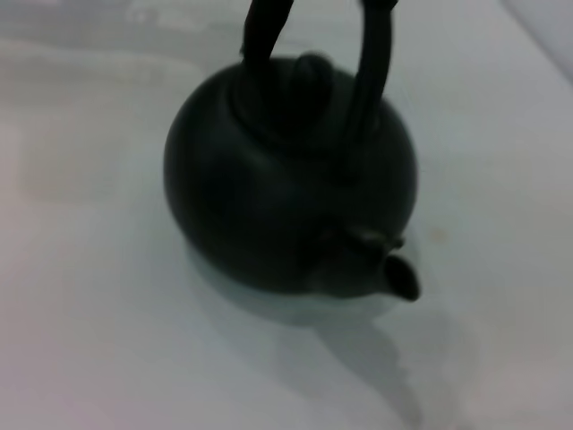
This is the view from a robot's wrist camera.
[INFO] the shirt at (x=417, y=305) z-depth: no shirt in view
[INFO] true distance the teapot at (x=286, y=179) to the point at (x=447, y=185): 183 mm
